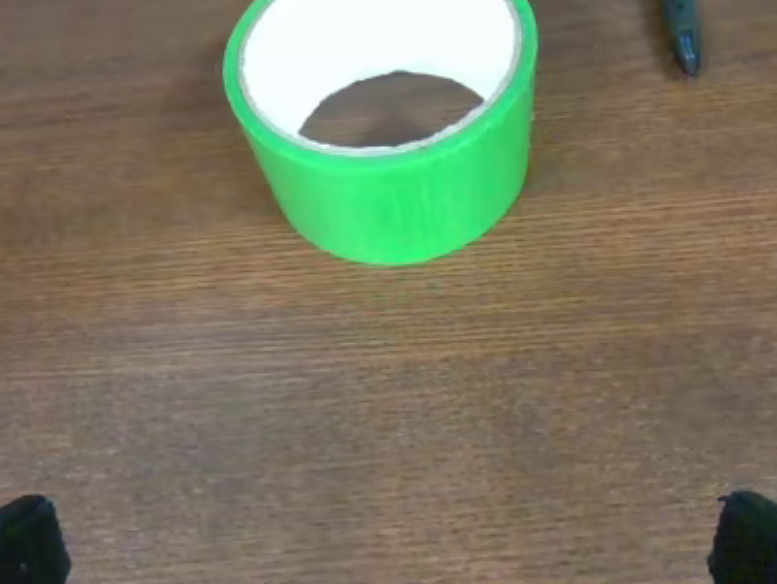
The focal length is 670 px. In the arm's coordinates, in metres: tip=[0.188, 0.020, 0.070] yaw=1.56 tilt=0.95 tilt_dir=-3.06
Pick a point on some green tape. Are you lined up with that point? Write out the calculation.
Green tape: pixel (384, 9)
Going straight down, the gripper lands at: (435, 579)
Offset right in the image ≈ -0.012 m
Offset up in the image ≈ 0.173 m
Image right, in the arm's axes = (cos(yaw), sin(yaw)) = (cos(1.56), sin(1.56)) = (0.011, 1.000)
Image up, in the arm's axes = (-sin(yaw), cos(yaw)) = (-1.000, 0.011)
Move = offset right × image right + offset up × image up = -0.012 × (0.011, 1.000) + 0.173 × (-1.000, 0.011) = (-0.173, -0.010) m
Target = tip + move = (0.188, 0.020) + (-0.173, -0.010) = (0.015, 0.010) m
Length of the move = √((-0.173)² + (-0.010)²) = 0.173 m
Lined up (within 0.02 m)? 0.173 ≥ 0.02, so no
